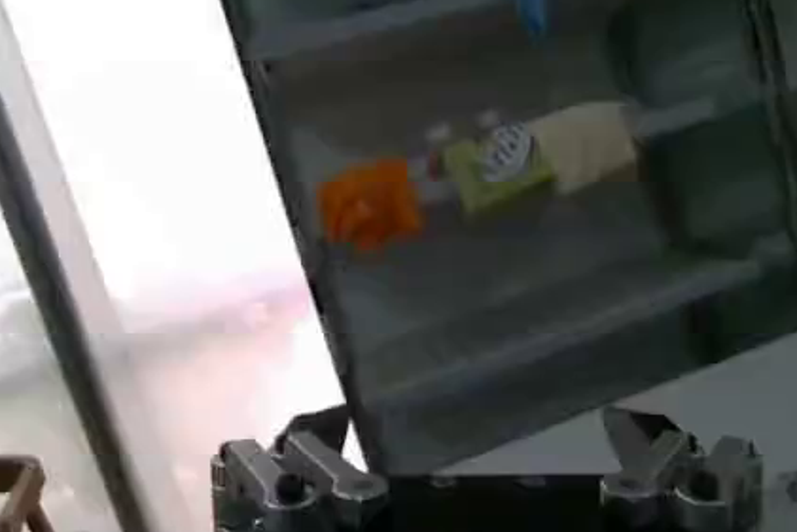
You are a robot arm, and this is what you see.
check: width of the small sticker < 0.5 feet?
yes
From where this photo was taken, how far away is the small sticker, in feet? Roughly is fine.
4 feet
